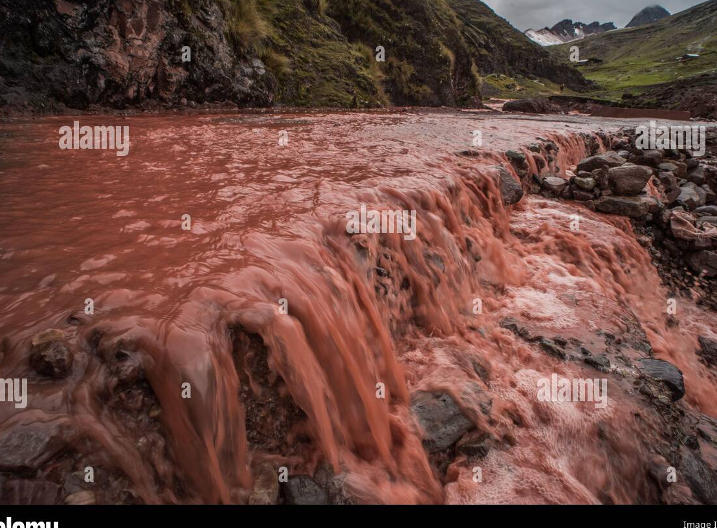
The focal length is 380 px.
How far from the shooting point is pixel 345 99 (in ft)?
45.0

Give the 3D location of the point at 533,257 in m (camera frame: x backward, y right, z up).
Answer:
(-5.20, 2.49, 0.09)

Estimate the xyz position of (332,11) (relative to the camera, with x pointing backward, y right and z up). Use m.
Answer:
(-18.71, -1.28, 12.73)

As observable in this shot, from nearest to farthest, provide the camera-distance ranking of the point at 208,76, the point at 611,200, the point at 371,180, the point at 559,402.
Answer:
the point at 559,402 < the point at 371,180 < the point at 611,200 < the point at 208,76

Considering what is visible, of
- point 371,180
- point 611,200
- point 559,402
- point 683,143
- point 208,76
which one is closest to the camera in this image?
point 559,402

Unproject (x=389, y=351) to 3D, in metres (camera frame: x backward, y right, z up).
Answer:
(-2.87, 0.25, -0.66)

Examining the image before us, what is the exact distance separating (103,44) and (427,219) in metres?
7.46

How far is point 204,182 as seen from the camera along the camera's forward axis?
4061mm

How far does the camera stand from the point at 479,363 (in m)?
3.26

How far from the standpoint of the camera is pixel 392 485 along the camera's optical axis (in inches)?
88.7

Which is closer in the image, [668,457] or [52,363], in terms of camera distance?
[52,363]

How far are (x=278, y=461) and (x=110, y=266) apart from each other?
1527 mm

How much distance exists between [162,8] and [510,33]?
8789 centimetres

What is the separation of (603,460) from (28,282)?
384 centimetres

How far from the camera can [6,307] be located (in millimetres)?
2004

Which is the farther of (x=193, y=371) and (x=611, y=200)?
(x=611, y=200)

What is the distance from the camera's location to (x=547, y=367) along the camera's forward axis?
3332mm

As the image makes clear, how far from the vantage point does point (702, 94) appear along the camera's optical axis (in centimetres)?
2811

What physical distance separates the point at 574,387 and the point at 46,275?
152 inches

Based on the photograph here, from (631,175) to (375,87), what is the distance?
1142 centimetres

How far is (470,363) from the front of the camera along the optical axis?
3.23m

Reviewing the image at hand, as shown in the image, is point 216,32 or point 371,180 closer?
point 371,180

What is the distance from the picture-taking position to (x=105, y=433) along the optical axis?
165 cm
